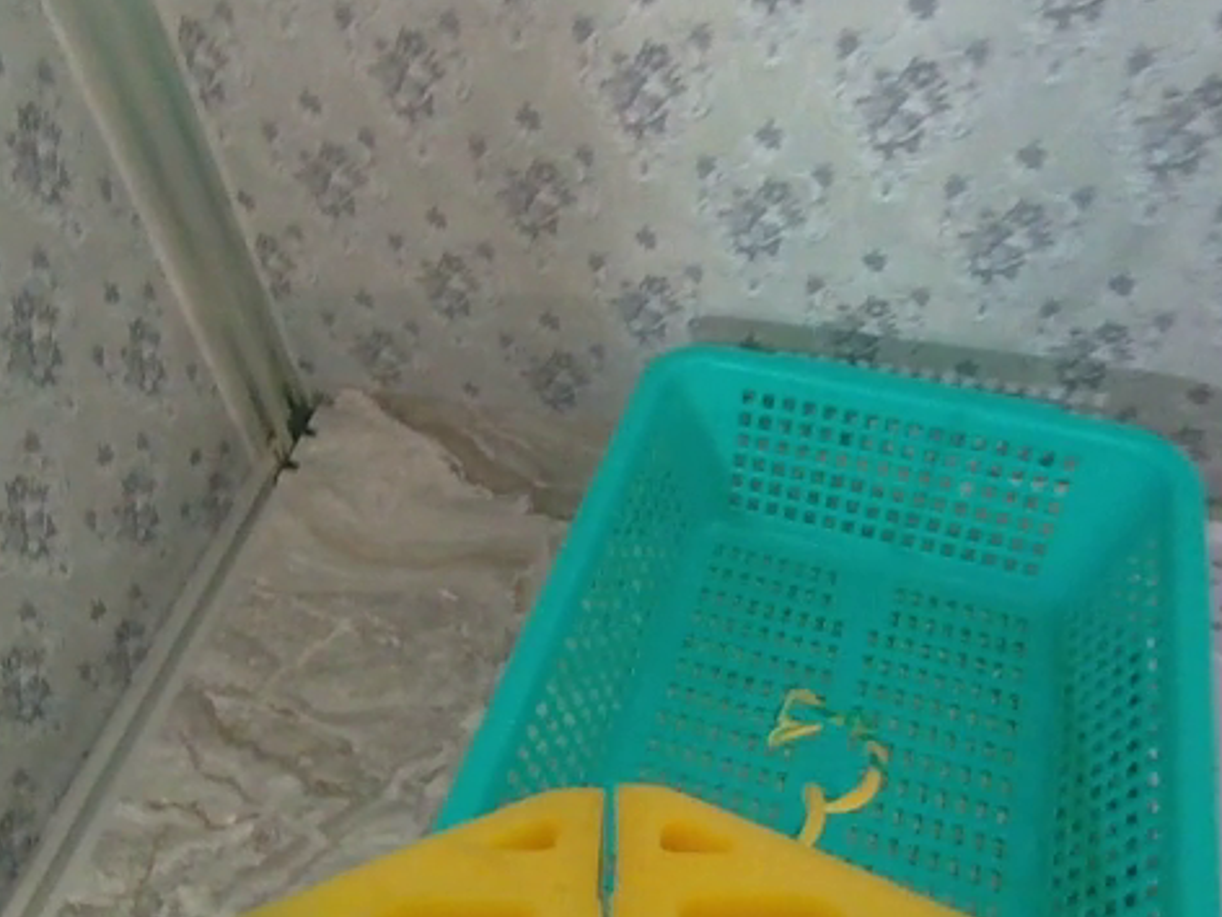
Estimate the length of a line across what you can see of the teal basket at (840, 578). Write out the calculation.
True size ~ 26.4 cm
Opposite edges: (566, 545), (1216, 786)
Size in the image = sqrt((1216 - 566)**2 + (786 - 545)**2) = 693 px
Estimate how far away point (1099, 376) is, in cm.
52.7
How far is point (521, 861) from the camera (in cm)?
7.5
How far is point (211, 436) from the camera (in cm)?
64.2
